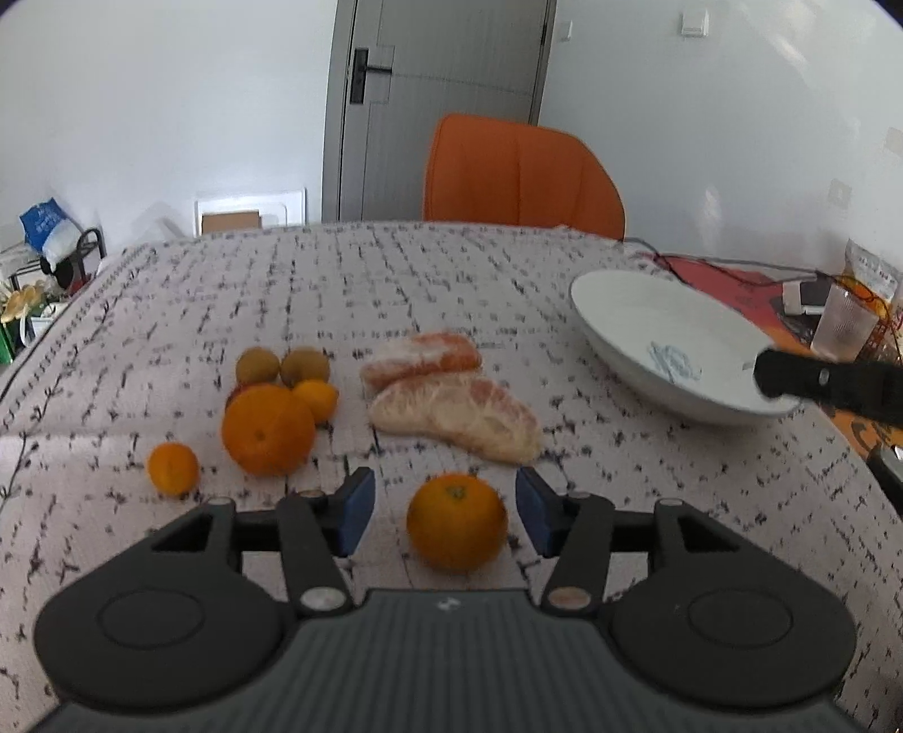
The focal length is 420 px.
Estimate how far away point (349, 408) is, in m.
0.225
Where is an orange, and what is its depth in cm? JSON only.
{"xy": [456, 522], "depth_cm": 12.9}
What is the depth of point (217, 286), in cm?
32.1
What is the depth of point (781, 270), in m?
0.697
